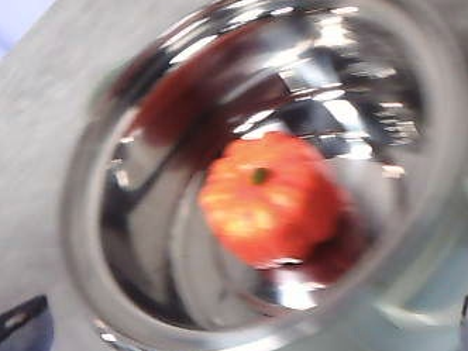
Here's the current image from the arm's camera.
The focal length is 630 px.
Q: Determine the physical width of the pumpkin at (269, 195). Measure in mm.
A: approximately 75 millimetres
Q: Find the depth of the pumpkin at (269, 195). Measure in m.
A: approximately 0.348 metres
